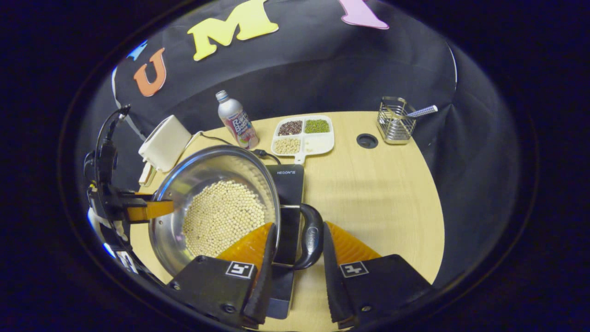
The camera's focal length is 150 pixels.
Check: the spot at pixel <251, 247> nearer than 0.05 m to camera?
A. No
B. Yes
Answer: A. No
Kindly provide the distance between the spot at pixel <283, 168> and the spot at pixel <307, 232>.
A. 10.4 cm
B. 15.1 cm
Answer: B. 15.1 cm
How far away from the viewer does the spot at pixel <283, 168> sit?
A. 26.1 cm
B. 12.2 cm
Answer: A. 26.1 cm
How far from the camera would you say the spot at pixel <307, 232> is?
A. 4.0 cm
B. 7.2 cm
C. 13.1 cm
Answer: C. 13.1 cm
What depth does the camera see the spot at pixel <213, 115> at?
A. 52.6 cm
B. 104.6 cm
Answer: A. 52.6 cm
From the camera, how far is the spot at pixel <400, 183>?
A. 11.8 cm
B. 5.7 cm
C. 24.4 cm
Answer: C. 24.4 cm
